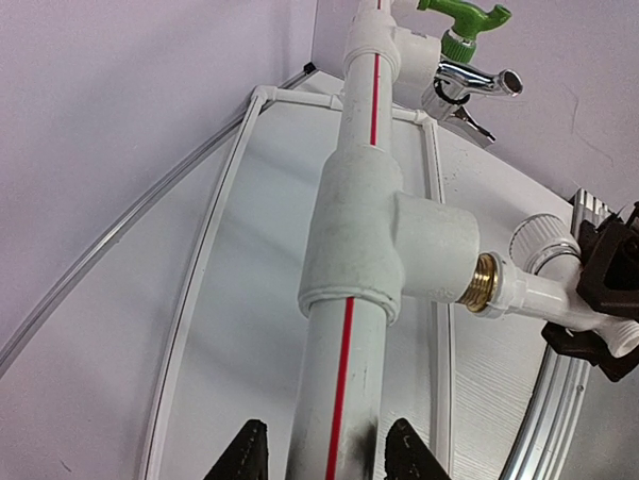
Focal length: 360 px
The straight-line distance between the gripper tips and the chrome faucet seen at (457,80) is 224 millimetres.
